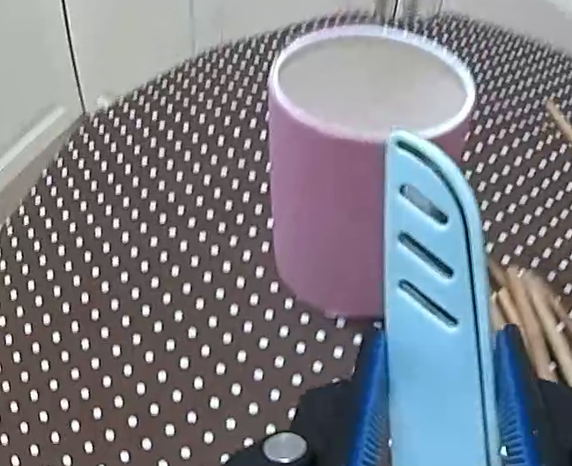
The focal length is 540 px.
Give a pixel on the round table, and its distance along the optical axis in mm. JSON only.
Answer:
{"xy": [124, 289], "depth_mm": 265}

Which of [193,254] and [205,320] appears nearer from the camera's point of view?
[205,320]

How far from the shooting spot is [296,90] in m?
0.218

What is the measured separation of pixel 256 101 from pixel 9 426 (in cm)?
25.4

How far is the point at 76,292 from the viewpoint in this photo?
0.263m

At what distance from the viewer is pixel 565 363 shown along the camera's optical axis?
0.218 meters

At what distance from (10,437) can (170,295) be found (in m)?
0.108

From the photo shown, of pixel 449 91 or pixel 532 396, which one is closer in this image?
pixel 532 396

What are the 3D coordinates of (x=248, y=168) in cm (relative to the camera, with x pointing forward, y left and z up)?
(32.1, 2.3, 3.8)

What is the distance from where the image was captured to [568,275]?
0.265m

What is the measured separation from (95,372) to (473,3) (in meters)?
0.709

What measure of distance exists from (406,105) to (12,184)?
1227 mm

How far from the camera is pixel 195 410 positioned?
224 mm

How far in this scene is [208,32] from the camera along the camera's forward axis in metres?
0.984

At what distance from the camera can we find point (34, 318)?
0.830ft

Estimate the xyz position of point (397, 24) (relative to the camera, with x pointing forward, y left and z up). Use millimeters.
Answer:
(449, -93, 185)

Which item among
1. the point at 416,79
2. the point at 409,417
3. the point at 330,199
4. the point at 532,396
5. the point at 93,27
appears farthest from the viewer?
the point at 93,27

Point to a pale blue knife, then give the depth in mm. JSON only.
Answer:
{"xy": [435, 322], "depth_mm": 114}

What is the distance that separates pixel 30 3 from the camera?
1037 millimetres
